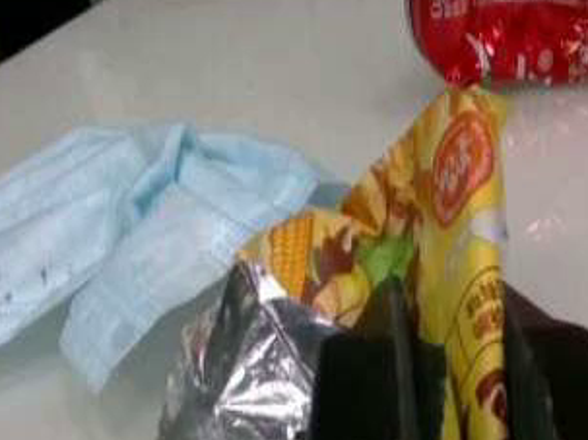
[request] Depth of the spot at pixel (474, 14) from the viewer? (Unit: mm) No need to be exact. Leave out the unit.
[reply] 202
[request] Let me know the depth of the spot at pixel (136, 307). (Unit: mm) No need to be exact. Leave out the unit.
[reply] 149
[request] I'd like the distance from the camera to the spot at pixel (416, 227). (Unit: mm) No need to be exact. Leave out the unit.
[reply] 120
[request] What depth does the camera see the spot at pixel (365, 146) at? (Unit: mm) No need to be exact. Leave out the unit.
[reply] 213
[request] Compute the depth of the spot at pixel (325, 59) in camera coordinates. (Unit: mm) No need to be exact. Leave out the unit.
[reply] 275
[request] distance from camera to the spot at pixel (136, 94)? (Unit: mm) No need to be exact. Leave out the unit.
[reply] 299
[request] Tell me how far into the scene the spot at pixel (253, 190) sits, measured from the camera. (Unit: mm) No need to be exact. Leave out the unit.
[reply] 165
